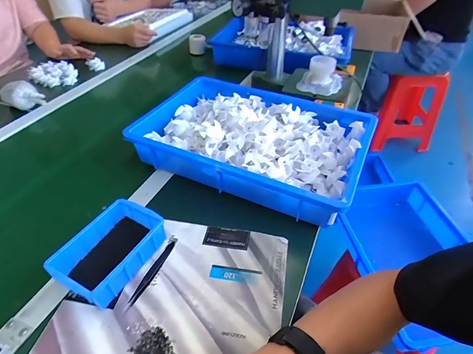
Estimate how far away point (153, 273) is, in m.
0.440
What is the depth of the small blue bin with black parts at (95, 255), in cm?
43.7
